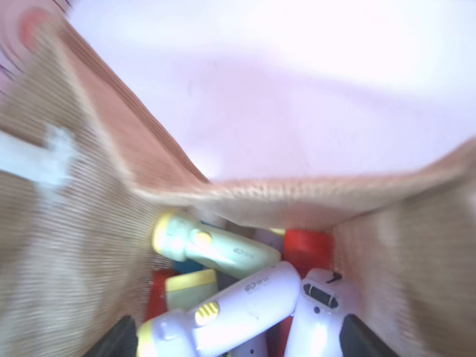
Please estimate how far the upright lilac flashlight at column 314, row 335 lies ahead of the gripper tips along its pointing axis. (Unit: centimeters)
Roughly 3.5 cm ahead of the tips.
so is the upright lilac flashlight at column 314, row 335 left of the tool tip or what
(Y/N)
N
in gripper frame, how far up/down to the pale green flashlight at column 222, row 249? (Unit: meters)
The TCP, moving up or down in gripper coordinates to center on the pale green flashlight at column 222, row 249, needs to go 0.053 m down.
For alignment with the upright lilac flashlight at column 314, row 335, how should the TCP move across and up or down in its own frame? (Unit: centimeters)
It's 4.6 cm to the right and 5.4 cm down.
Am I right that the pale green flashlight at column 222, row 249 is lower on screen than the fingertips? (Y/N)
N.
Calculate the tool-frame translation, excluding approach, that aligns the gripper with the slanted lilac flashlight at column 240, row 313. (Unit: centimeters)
To center the slanted lilac flashlight at column 240, row 313 on the tool axis, the gripper moves 0.1 cm to the left and 6.2 cm down.
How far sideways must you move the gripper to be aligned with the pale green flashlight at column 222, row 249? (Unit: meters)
It's 0.018 m to the left.
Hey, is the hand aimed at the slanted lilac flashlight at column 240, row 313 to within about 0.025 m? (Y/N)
N
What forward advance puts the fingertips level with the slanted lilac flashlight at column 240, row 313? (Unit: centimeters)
Estimated 5.7 cm.
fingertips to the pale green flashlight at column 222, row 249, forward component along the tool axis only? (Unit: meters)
0.111 m more.
